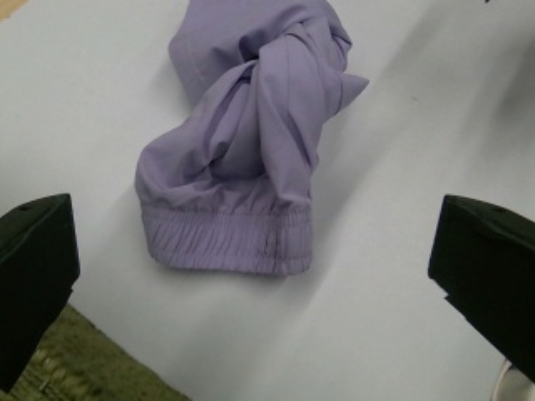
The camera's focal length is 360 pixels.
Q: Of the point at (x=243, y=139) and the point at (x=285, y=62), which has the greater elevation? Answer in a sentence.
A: It's the point at (x=285, y=62).
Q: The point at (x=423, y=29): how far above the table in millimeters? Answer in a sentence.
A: It's 0 mm up.
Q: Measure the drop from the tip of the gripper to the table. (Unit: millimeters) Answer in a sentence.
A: The drop is 133 mm.
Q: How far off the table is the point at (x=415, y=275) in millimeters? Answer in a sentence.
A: Its height is 0 mm.
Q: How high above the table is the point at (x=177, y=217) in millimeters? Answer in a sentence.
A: Its height is 36 mm.
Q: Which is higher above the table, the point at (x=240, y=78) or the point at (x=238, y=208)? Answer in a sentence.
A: It's the point at (x=240, y=78).
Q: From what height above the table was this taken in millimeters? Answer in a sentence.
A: It's 235 mm up.
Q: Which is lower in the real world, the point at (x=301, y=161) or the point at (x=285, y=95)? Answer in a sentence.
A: The point at (x=301, y=161) is lower.
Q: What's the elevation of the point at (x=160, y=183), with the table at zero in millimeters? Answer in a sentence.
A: Its height is 49 mm.
